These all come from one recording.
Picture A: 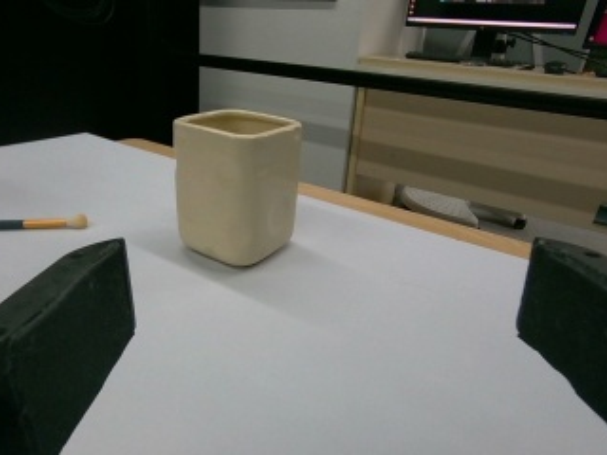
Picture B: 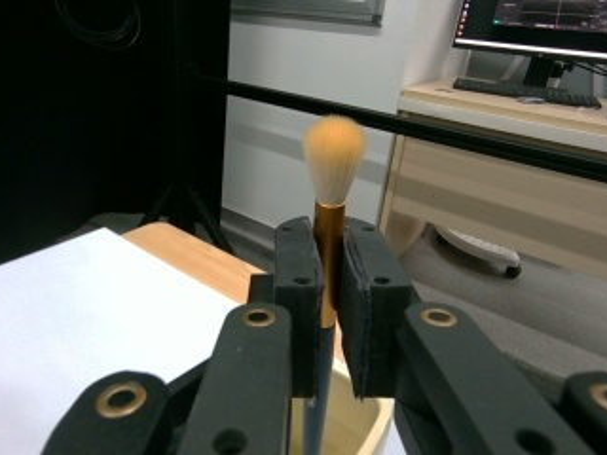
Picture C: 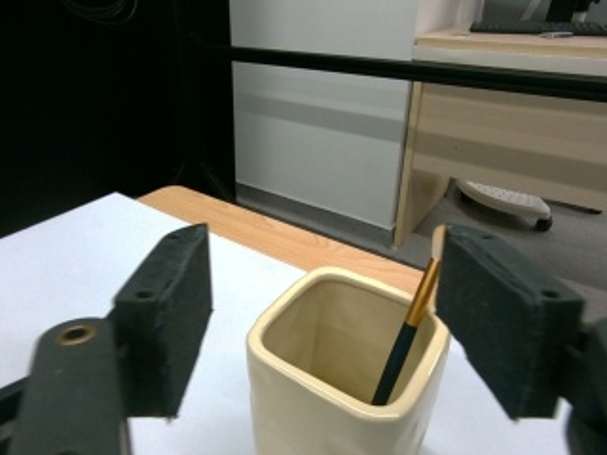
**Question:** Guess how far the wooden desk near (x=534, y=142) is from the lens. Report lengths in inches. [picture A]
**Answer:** Roughly 50.0 in from the viewpoint.

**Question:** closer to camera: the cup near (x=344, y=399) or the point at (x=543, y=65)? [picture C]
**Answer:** Looks like the cup near (x=344, y=399).

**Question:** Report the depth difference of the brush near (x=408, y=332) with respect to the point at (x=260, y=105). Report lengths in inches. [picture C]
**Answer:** That's about -58.1 in.

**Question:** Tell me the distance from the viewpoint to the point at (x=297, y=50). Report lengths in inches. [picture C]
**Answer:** That's 56.8 in.

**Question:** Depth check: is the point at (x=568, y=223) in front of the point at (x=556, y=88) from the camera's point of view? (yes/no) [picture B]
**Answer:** Yes

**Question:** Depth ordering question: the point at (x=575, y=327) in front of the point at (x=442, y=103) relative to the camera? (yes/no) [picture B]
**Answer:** No

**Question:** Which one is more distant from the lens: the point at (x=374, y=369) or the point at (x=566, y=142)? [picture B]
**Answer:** The more distant is the point at (x=566, y=142).

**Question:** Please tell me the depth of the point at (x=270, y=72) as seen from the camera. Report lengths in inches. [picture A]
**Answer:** Depth: 51.1 in.

